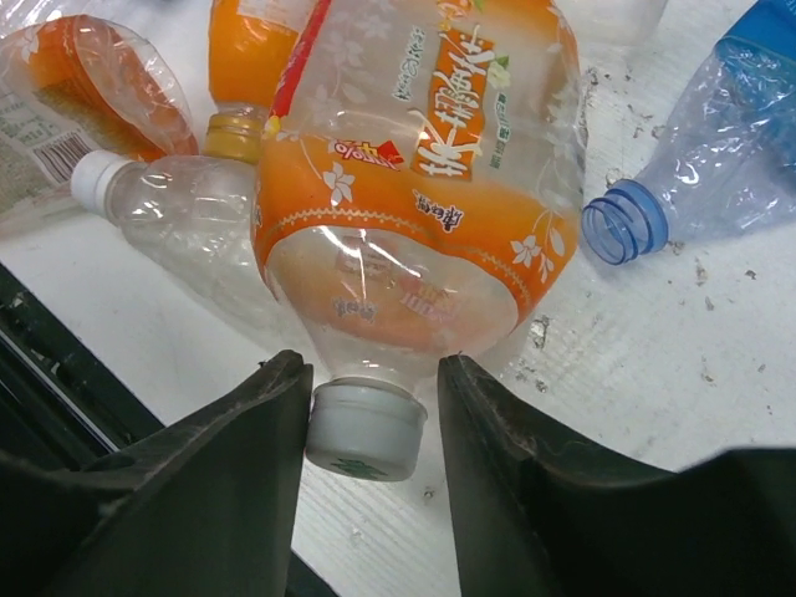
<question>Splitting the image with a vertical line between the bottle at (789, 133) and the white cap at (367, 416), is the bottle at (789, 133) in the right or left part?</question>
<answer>right</answer>
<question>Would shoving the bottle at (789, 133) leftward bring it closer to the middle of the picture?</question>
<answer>yes</answer>
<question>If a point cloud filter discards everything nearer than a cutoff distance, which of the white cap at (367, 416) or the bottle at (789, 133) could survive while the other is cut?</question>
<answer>the bottle</answer>
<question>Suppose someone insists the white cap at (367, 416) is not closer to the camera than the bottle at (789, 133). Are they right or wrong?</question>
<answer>wrong</answer>
